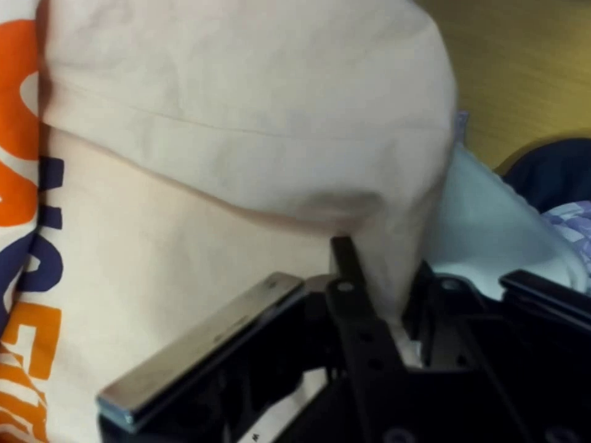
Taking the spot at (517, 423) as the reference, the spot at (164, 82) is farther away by 8.9 centimetres.
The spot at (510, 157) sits 31.0 centimetres from the camera.
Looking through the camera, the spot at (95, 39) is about 15.8 centimetres away.
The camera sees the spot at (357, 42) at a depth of 15.3 centimetres.
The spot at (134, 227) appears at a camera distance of 17.5 centimetres.
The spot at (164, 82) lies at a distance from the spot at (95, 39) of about 2.7 centimetres.
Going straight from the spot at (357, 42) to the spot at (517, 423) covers 12.4 centimetres.
